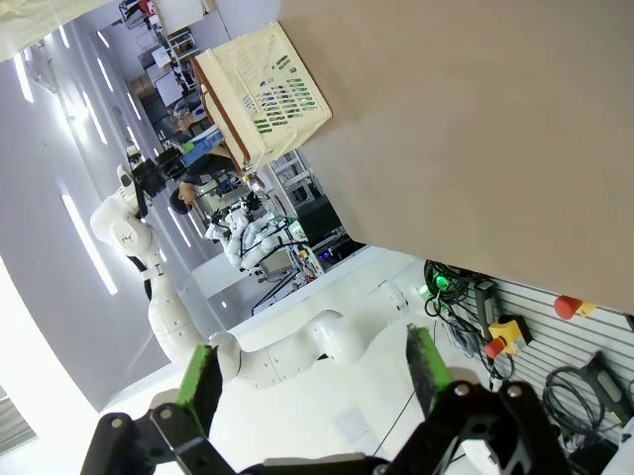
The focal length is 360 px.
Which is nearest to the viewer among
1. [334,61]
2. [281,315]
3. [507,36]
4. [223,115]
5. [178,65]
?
[507,36]

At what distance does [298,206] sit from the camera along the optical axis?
3.73m

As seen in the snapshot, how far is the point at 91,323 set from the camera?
8.000 feet

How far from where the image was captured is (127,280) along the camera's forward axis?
3594 millimetres

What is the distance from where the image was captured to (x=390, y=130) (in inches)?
21.49

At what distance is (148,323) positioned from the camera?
3580 millimetres

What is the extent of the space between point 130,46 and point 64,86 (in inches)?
94.42

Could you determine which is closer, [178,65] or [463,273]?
[463,273]

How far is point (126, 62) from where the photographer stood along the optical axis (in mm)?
5362

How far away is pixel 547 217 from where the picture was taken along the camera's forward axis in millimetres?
328

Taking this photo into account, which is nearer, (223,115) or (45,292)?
(223,115)

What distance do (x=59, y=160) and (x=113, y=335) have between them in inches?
77.04

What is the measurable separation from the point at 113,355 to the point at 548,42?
3.19 m

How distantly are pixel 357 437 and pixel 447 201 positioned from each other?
1.56 meters

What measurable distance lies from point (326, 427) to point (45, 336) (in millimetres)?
1849

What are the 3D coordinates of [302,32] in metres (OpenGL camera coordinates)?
(-0.027, 0.416, -0.605)

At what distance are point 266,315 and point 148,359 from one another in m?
1.90

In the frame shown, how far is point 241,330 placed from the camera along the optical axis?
197.6cm

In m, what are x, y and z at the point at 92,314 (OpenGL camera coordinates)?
(-1.883, -0.583, -2.519)

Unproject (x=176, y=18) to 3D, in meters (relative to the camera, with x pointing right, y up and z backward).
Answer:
(-1.929, 3.131, -3.904)

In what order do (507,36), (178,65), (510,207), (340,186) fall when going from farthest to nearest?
(178,65)
(340,186)
(510,207)
(507,36)

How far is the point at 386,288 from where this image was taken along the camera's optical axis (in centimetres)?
96.3

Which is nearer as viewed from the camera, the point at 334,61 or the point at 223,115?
the point at 334,61
